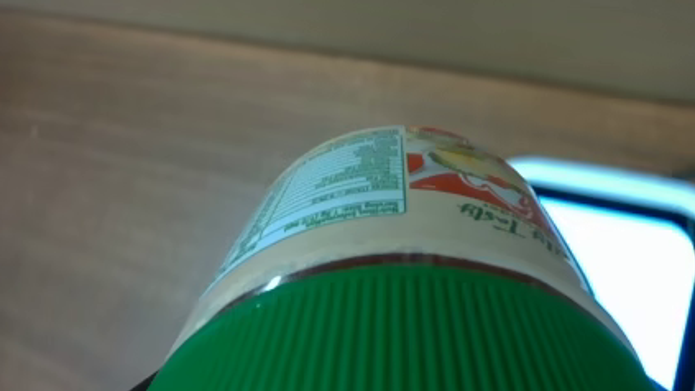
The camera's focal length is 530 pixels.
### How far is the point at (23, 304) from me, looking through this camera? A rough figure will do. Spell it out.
fifteen inches

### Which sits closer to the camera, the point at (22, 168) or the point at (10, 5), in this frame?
the point at (22, 168)

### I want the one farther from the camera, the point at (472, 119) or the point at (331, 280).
the point at (472, 119)

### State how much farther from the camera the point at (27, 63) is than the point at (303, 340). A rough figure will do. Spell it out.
seventeen inches

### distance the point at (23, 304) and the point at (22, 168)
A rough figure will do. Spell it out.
five inches

